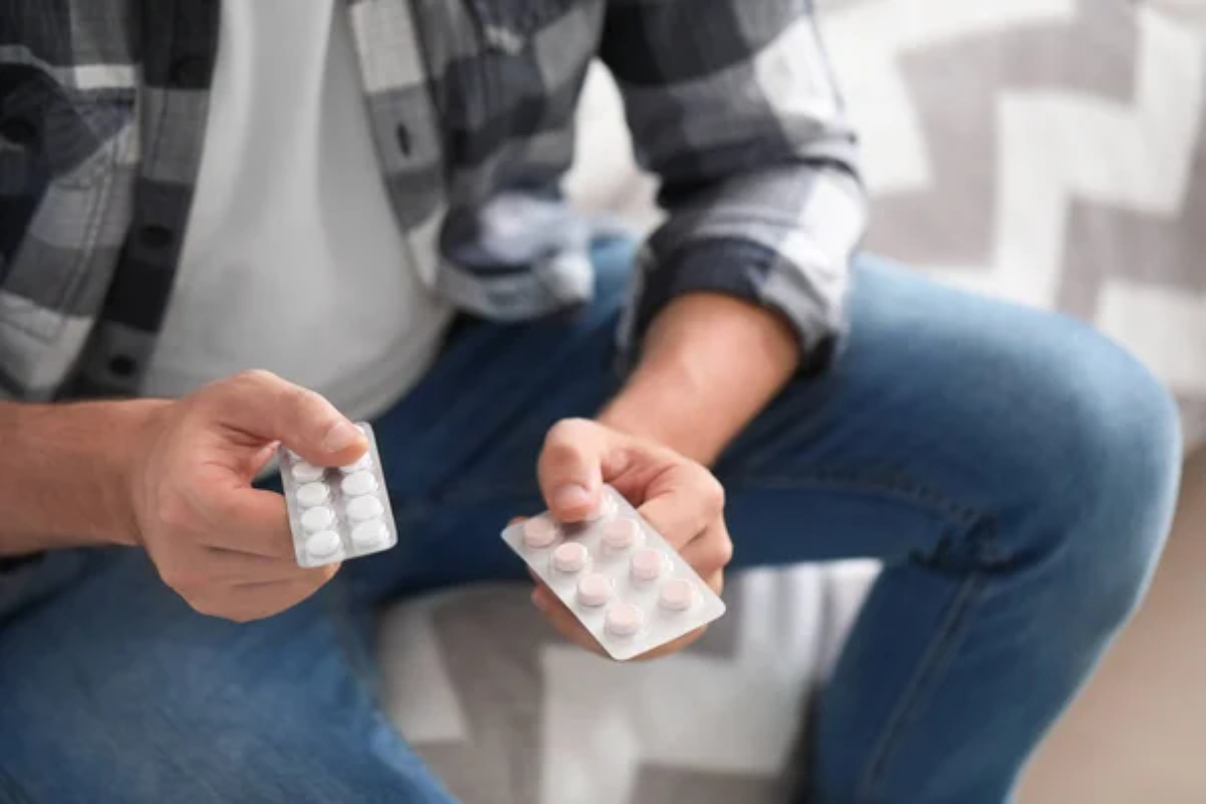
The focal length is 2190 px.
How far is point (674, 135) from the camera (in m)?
1.036
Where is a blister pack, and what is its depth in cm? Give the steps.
Location: (616, 575)
Endpoints: (517, 523), (704, 624)
Apparent span = sqrt((704 - 517)**2 + (624 - 523)**2) = 213 px
Actual span ~ 7.8 cm
Distance from the camera = focal length * actual span / apparent span = 2190 * 7.8 / 213 = 80.2 cm
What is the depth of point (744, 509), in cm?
101.9
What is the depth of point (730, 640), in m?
1.132
